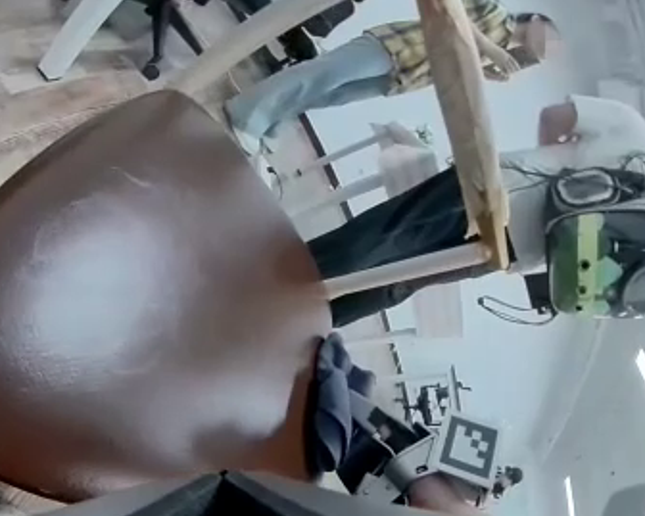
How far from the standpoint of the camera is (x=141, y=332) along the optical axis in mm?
129

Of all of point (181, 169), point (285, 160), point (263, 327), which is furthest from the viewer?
point (285, 160)

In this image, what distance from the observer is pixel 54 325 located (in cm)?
8.7

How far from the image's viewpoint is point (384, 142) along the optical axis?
6.532 ft

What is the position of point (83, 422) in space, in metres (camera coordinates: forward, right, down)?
(0.082, -0.101, 0.069)

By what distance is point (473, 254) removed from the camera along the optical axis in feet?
1.33

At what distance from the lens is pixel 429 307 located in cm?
162.1

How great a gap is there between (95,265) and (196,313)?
7.6 cm

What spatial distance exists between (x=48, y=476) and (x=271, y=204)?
0.33 m

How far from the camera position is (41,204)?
98mm

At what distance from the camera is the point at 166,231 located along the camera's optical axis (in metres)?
0.17

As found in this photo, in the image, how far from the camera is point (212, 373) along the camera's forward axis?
17.1 centimetres

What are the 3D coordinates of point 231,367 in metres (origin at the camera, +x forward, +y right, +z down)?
(0.191, -0.063, 0.078)

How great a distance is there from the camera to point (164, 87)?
945 millimetres

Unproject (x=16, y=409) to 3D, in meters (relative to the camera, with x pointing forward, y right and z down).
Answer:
(0.058, -0.114, 0.052)

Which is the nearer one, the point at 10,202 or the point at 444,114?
the point at 10,202

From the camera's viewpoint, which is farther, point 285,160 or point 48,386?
point 285,160

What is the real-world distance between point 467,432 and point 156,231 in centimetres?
31.8

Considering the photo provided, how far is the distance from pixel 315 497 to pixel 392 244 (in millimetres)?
924

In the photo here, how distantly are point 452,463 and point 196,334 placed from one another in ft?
0.83

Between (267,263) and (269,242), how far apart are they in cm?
2.8

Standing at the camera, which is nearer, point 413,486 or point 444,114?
point 413,486

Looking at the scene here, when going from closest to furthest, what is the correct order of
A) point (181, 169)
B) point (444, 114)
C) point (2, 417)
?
point (2, 417), point (181, 169), point (444, 114)
